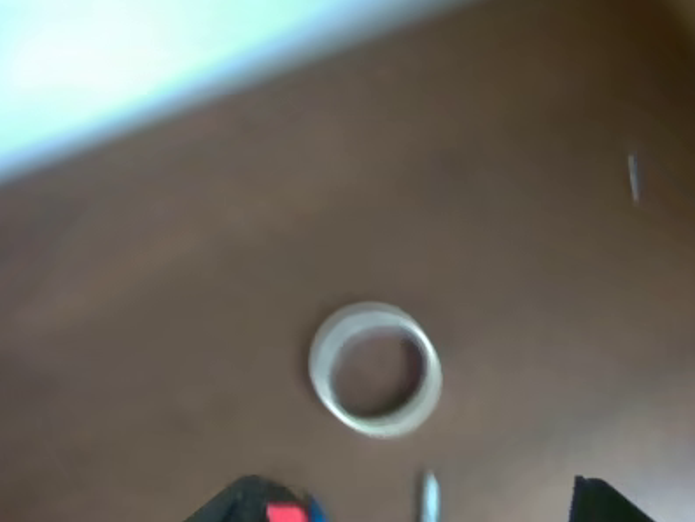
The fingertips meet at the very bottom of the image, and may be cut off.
[request] Is the white tape roll at (366, 317) left or right of the gripper, and by how much in mm? A rough figure will do. Just the number. Positive means right.
[reply] -47
[request] Is the gripper going to be short of the white tape roll at (366, 317) even after moving 140 millimetres in the direction it points? True or false?
[reply] true
